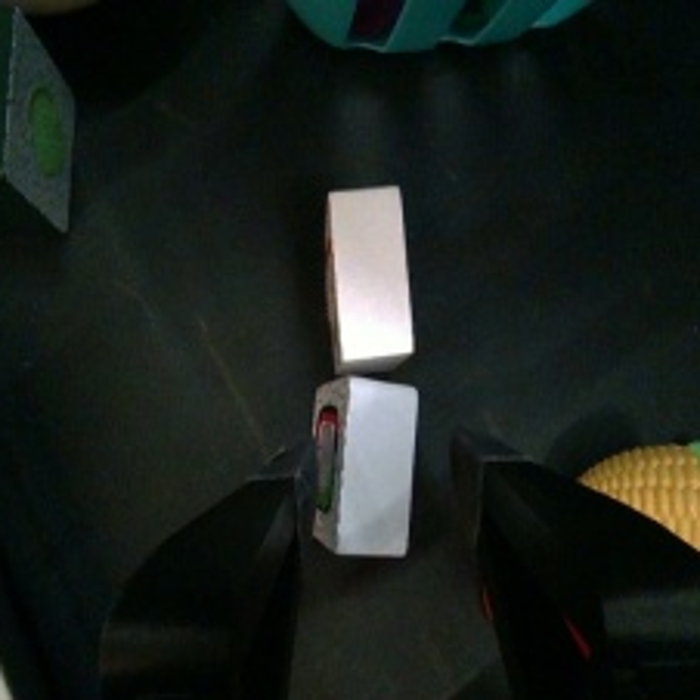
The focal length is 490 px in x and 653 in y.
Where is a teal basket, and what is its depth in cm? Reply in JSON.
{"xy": [385, 26], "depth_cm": 15.2}
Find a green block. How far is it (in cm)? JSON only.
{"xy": [20, 113], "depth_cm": 13.5}
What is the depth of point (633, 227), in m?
0.186
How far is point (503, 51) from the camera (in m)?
0.186
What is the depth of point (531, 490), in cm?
10.1
